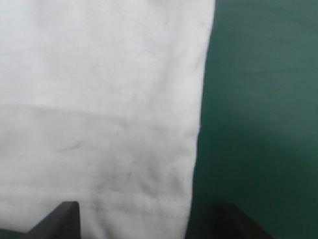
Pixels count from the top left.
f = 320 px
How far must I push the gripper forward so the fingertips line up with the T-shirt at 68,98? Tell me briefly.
About 14 millimetres along the axis.
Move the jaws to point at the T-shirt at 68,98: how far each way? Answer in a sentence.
You'd go 30 millimetres left and 46 millimetres up.
